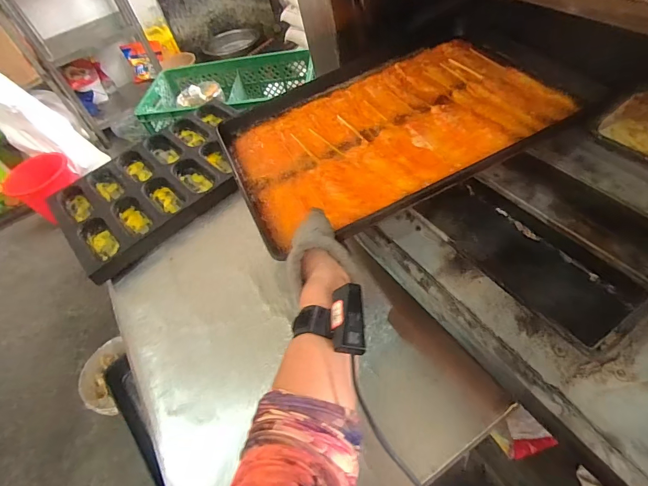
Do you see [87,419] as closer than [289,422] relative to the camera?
No

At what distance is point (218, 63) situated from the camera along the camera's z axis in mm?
1556

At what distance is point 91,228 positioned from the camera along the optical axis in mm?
1044

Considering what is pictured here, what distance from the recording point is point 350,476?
34.5cm

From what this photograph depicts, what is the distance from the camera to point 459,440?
1.981 ft

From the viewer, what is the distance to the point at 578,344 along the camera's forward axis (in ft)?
1.473

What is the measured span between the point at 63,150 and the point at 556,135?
2.583 meters

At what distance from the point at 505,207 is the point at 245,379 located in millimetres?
555

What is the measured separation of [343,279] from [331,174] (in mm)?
253

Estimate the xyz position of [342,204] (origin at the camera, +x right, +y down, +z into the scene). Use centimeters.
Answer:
(2.9, -6.2, 61.5)

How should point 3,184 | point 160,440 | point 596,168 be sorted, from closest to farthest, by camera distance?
1. point 596,168
2. point 160,440
3. point 3,184

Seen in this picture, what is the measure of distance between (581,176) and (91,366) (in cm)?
154.6

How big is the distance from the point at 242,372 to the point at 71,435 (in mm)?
1126

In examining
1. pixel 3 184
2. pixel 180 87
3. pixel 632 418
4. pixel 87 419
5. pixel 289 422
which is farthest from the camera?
pixel 3 184

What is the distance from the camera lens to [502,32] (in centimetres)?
82.7

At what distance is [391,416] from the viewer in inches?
25.05

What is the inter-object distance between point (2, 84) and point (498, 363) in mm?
2753

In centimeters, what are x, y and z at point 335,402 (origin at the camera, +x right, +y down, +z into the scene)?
(1.1, 15.5, 37.1)

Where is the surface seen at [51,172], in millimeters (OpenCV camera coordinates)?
(-1628, -421, 2286)

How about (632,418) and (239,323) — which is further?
(239,323)

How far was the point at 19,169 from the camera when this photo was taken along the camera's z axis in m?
2.254

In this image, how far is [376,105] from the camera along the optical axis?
30.21 inches
